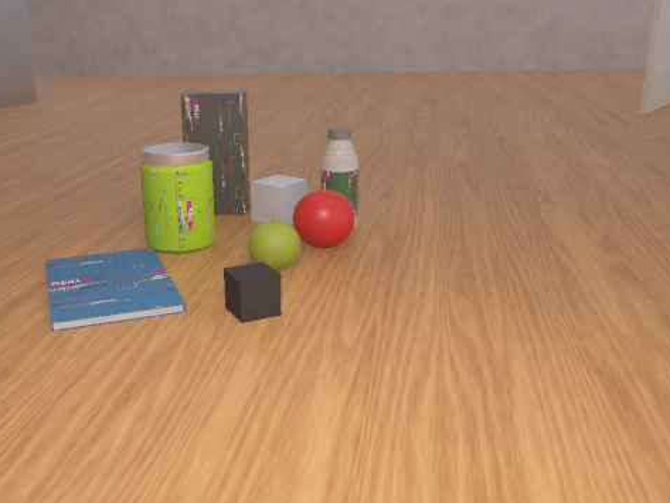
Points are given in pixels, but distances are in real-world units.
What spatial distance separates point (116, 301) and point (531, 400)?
0.393m

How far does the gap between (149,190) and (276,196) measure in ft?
0.623

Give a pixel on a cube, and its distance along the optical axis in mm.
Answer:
[276,197], 964 mm

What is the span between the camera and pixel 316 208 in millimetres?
851

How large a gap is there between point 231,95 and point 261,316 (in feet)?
1.339

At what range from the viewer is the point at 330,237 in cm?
85.8

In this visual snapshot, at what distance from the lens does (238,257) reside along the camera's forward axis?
0.855m

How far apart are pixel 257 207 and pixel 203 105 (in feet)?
0.530

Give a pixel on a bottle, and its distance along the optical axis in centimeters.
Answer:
(340, 166), 93.6 centimeters

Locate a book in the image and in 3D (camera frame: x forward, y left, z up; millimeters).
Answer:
(109, 289), at (724, 235, -40)

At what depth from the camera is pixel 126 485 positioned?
0.441 meters

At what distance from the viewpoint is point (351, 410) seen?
53.6 cm

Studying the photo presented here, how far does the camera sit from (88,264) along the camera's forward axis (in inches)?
31.37

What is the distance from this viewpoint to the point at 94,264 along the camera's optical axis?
0.797 meters

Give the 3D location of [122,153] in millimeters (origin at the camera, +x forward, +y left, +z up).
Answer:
(1477, 453, 209)

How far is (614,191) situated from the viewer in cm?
115.8

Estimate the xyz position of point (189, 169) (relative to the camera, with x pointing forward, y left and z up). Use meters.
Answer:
(0.831, 0.173, 0.098)
